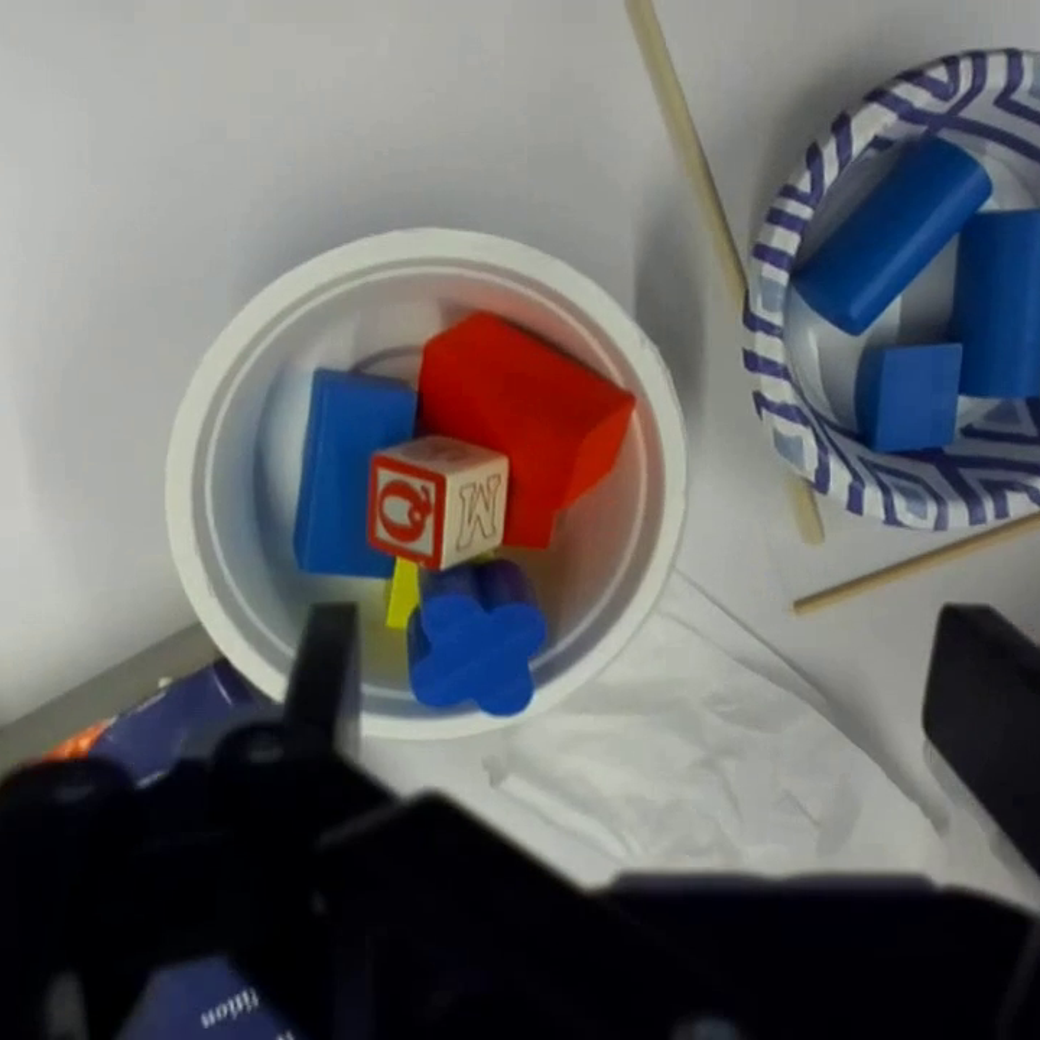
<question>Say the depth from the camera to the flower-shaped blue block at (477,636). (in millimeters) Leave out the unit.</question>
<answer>309</answer>
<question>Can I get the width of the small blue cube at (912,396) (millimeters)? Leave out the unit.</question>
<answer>34</answer>
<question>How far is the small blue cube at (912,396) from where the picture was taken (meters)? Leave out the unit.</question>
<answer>0.374</answer>
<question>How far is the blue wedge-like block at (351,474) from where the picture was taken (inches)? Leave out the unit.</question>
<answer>13.4</answer>
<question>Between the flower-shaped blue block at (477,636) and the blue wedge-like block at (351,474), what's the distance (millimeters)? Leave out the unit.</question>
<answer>70</answer>
